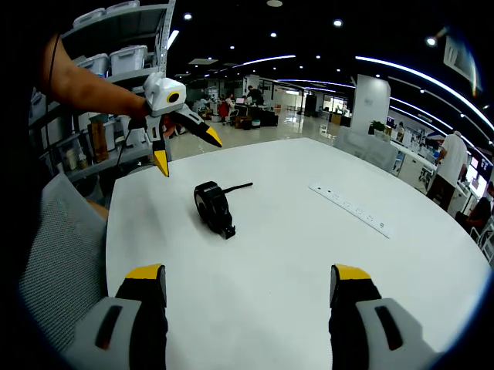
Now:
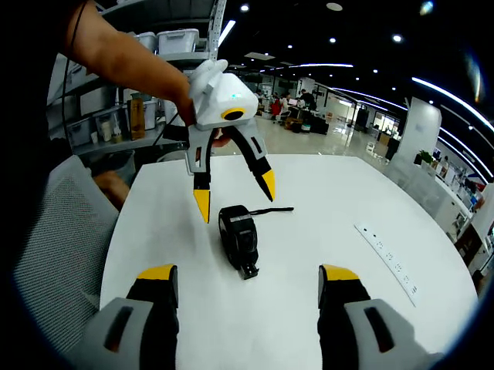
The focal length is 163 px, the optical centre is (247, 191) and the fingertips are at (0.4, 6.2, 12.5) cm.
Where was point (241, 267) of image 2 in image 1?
[222, 230]
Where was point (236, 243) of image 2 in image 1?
[213, 209]
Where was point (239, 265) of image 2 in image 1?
[220, 229]
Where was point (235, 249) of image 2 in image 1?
[212, 214]
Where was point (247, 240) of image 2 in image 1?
[220, 203]
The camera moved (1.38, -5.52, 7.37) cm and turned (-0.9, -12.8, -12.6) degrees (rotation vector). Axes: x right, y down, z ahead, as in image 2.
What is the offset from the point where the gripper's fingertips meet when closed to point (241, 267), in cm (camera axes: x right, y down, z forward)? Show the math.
In image 1: (222, 230)
Lens distortion: too large to triangulate
Depth by eye: about 23.0 cm
Right of the camera: about -0.8 cm
Down from the camera: about 11.7 cm
Offset = (right, down, depth) - fingertips = (-0.8, 11.7, 23.0) - (0.4, 6.2, 12.5) = (-1.2, 5.5, 10.5) cm
If I closed now, would that point be between the fingertips? no
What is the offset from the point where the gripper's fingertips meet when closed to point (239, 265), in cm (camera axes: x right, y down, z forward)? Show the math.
In image 1: (220, 229)
Lens distortion: too large to triangulate
Depth by eye: about 23.2 cm
Right of the camera: about -1.1 cm
Down from the camera: about 11.4 cm
Offset = (right, down, depth) - fingertips = (-1.1, 11.4, 23.2) - (0.4, 6.2, 12.5) = (-1.5, 5.2, 10.7) cm
If I closed now, would that point be between the fingertips? no
